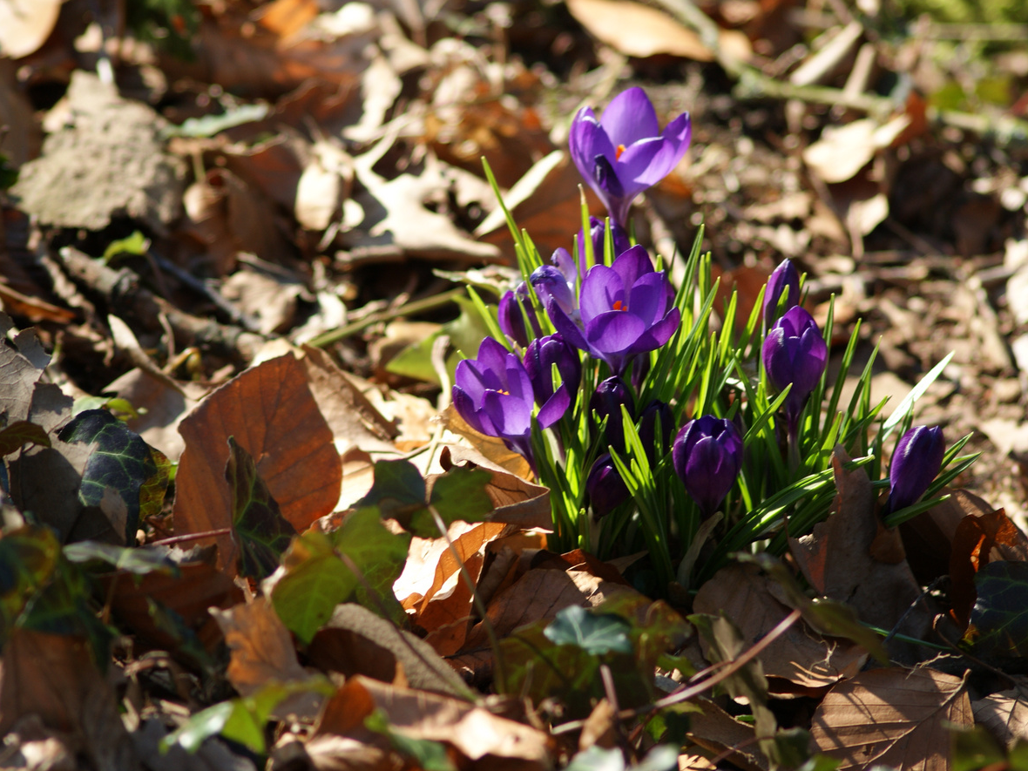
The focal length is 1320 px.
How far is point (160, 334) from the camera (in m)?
0.609
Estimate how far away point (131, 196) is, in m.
0.631
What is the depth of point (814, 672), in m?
0.458
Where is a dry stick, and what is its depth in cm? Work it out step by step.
Location: (723, 671)
Edge pixels: (632, 713), (802, 614)
Apparent span = √((802 − 632)² + (713 − 614)²) = 197 px
Real span ≈ 5.9 cm
Depth = focal length × real span ÷ apparent span = 1320 × 5.9 ÷ 197 = 39.5 cm
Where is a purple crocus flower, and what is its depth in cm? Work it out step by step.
Location: (625, 148)
Edge pixels: (588, 181), (686, 113)
Apparent span = √((686 − 588)² + (181 − 113)²) = 119 px
Real span ≈ 4.3 cm
Depth = focal length × real span ÷ apparent span = 1320 × 4.3 ÷ 119 = 47.7 cm
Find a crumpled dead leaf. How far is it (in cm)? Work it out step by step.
Location: (893, 721)
Edge pixels: (811, 727), (970, 717)
Apparent span = √((970 − 811)² + (727 − 717)²) = 159 px
Real span ≈ 5.4 cm
Depth = focal length × real span ÷ apparent span = 1320 × 5.4 ÷ 159 = 44.8 cm
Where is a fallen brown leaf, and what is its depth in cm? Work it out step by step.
Location: (264, 436)
Edge pixels: (175, 510), (316, 406)
Apparent span = √((316 − 175)² + (510 − 406)²) = 175 px
Real span ≈ 6.1 cm
Depth = focal length × real span ÷ apparent span = 1320 × 6.1 ÷ 175 = 46.0 cm
